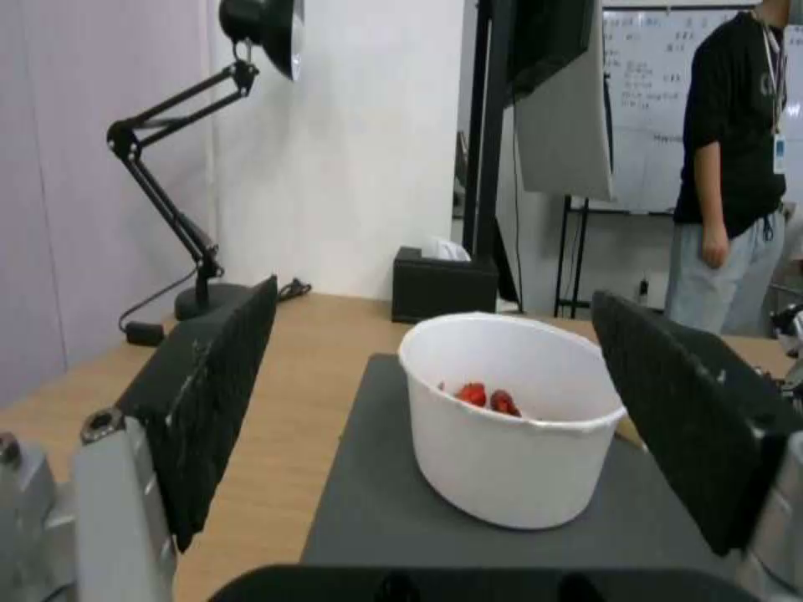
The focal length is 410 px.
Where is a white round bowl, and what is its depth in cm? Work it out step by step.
Location: (519, 473)
Edge pixels: (408, 385), (606, 454)
Span in the image = sqrt((606 - 408)**2 + (454 - 385)**2) = 210 px
Actual span ~ 18.4 cm
Depth = focal length * actual span / span in the image = 410 * 18.4 / 210 = 35.9 cm
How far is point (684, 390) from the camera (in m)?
0.090
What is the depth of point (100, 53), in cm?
87.2
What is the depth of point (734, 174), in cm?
155.3
